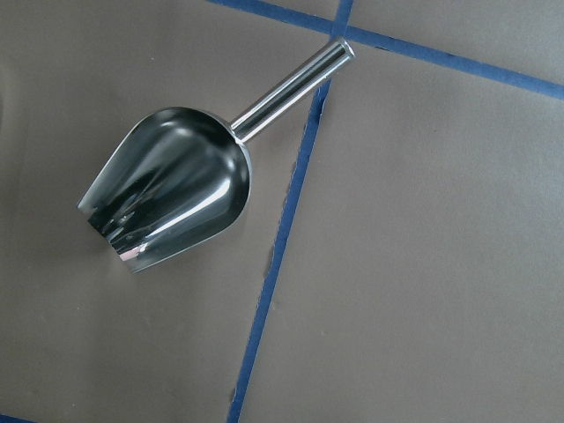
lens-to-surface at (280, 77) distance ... 316 mm.
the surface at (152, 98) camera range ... 320 mm.
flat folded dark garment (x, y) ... Not in the image.
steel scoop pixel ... (166, 180)
